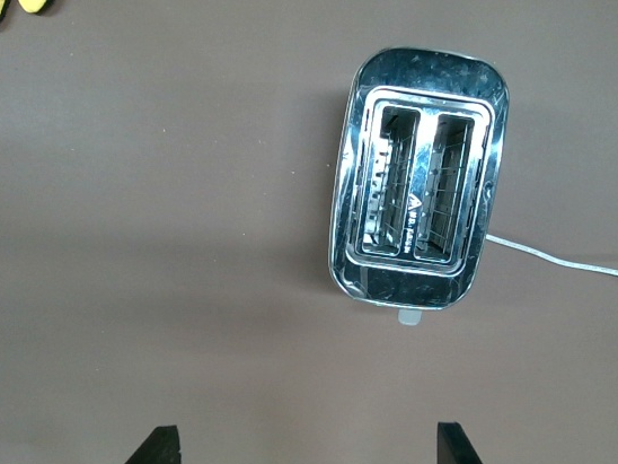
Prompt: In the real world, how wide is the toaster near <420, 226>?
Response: Around 156mm

